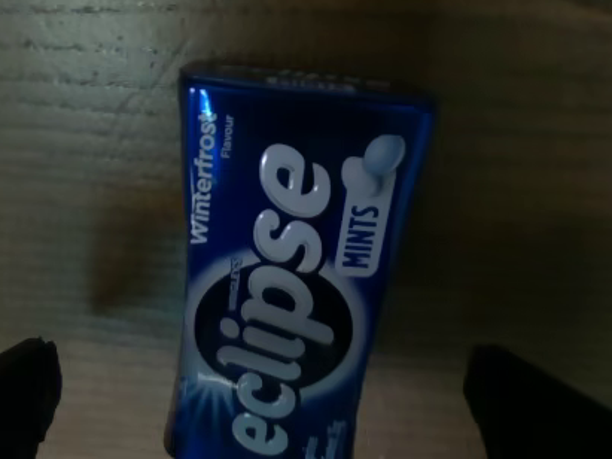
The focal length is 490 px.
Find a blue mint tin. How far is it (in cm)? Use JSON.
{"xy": [301, 294], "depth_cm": 7.7}
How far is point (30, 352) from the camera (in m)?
0.087
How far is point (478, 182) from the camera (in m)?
0.095
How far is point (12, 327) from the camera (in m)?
0.109
